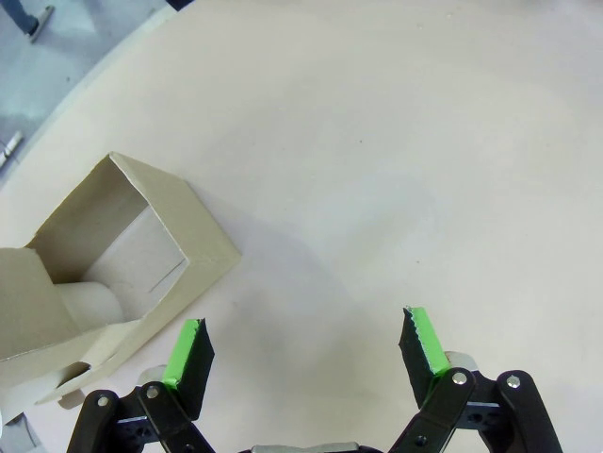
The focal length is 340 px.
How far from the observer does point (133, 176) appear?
0.171m

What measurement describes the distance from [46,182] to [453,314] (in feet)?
1.295

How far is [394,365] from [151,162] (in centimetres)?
25.1

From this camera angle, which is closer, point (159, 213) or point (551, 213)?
point (159, 213)

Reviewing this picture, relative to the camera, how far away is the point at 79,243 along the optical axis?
0.227 m

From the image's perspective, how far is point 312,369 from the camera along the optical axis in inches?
9.29

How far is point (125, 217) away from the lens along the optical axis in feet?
0.826

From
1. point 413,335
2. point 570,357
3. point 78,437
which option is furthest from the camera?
point 570,357

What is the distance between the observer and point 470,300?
8.82 inches

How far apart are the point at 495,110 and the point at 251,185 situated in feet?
0.667

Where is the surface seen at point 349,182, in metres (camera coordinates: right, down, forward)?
(0.034, -0.035, 0.243)

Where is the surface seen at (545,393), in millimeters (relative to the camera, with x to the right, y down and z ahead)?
(201, 133, 207)

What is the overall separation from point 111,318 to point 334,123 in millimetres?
236

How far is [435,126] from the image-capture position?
9.32 inches

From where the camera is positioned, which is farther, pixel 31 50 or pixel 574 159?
pixel 31 50

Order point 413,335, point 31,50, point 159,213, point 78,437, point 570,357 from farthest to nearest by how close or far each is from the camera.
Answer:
point 31,50 > point 570,357 > point 159,213 > point 413,335 > point 78,437

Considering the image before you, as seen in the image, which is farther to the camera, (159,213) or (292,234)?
(292,234)

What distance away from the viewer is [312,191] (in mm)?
246

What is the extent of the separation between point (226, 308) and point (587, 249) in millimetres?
298

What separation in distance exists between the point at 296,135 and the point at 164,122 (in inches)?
4.61

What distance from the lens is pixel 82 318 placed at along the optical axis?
209mm

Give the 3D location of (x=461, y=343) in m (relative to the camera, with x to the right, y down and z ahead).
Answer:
(0.117, 0.082, 0.222)

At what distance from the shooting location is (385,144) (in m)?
0.241
